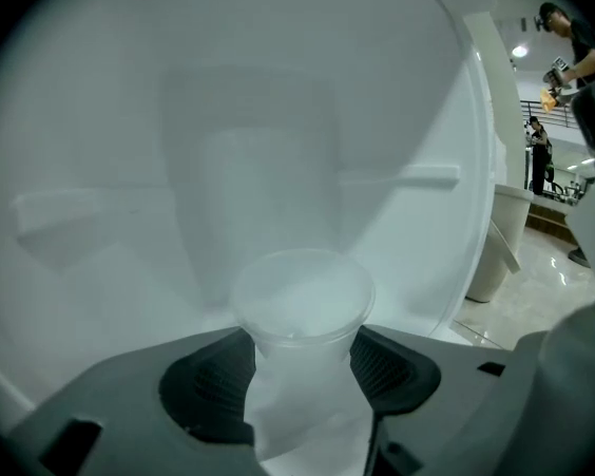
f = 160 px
Could you check if point column 215, row 170 is closer to the camera than 30 centimetres? Return a boolean. Answer: True
Could you check if point column 229, row 150 is closer to the camera than 25 centimetres? Return a boolean. Answer: True
Could you check if point column 253, row 229 is closer to the camera than 8 centimetres? Return a boolean. Answer: False
